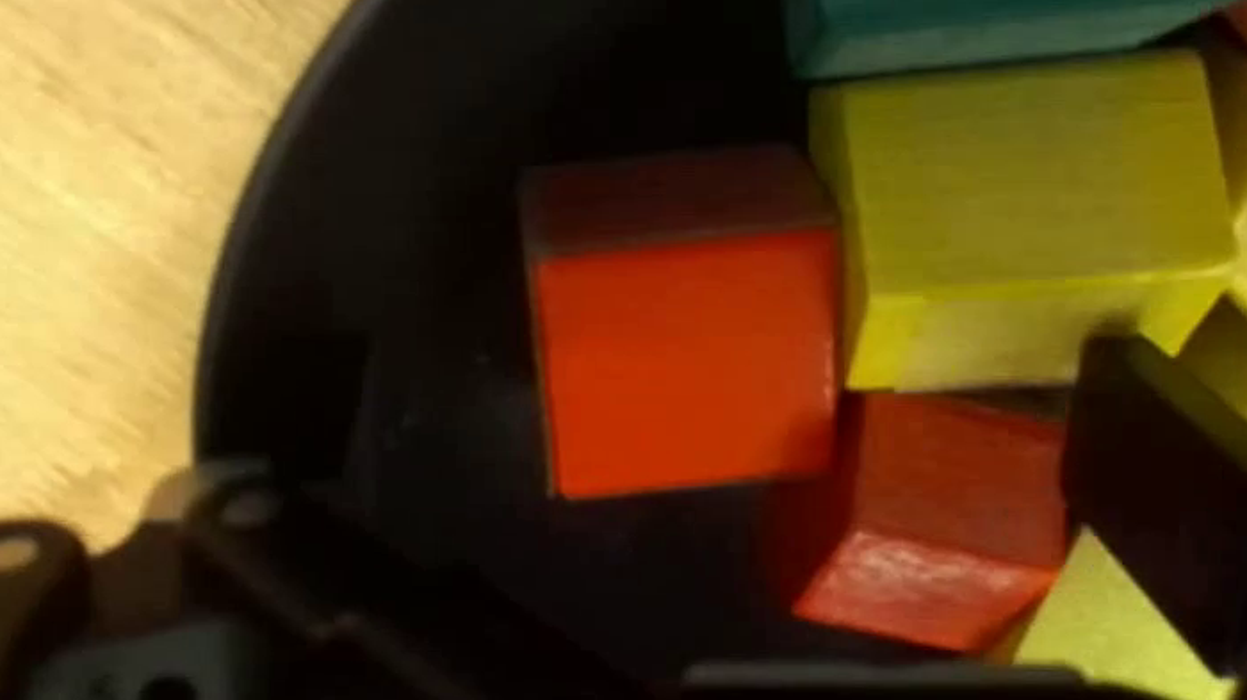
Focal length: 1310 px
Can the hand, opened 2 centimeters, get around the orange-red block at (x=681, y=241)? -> no
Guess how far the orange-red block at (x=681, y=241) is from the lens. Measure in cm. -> ~14.7 centimeters
